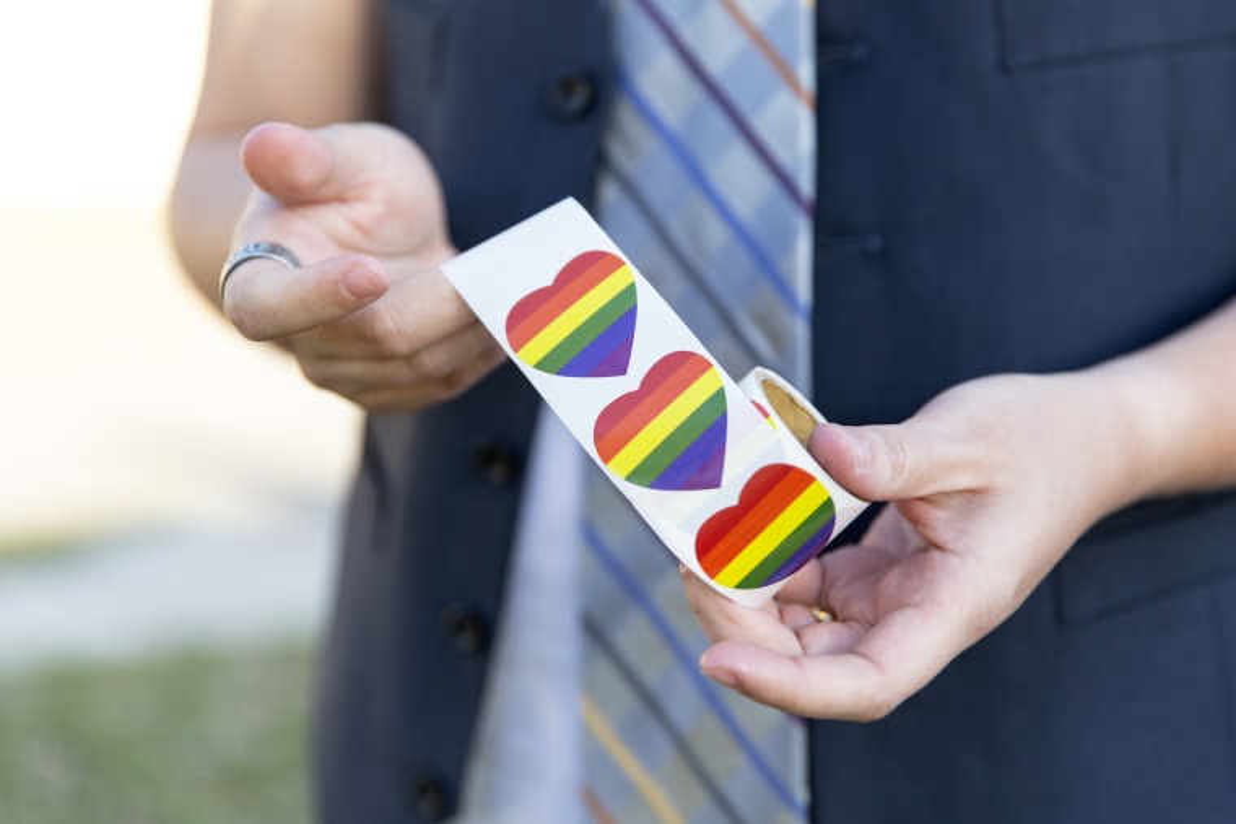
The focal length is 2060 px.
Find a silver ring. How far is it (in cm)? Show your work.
Pixel: (256, 254)
Edge pixels: (220, 272), (287, 249)
Size in the image = sqrt((287 - 220)^2 + (272 - 249)^2) = 71 px
Actual size ≈ 2.1 cm
Depth = focal length * actual size / size in the image = 2060 * 2.1 / 71 = 60.9 cm
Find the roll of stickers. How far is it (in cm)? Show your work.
Pixel: (657, 405)
Edge pixels: (495, 236), (807, 561)
Size in the image = sqrt((807 - 495)^2 + (561 - 236)^2) = 451 px
Actual size ≈ 12.6 cm
Depth = focal length * actual size / size in the image = 2060 * 12.6 / 451 = 57.6 cm
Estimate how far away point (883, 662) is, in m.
0.545
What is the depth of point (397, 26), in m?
0.726
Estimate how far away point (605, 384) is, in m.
0.578
